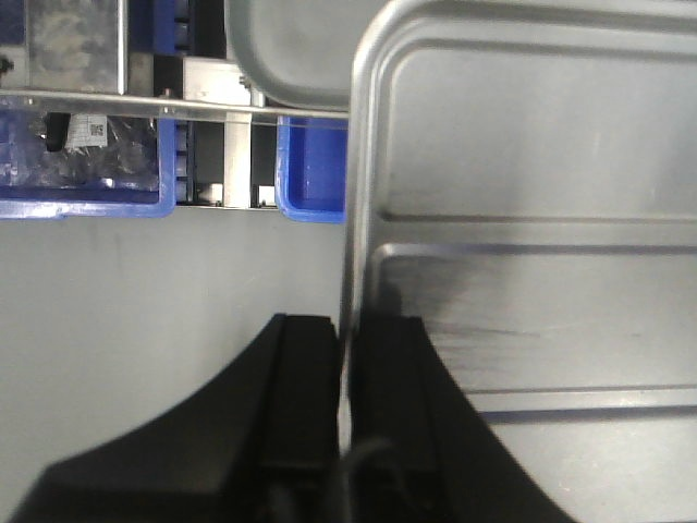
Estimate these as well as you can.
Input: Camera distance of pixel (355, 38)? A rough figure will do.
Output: About 23 cm.
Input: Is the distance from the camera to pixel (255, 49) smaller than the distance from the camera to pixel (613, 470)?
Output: No.
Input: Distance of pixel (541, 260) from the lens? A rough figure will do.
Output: About 14 cm.
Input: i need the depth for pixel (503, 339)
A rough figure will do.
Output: About 14 cm.
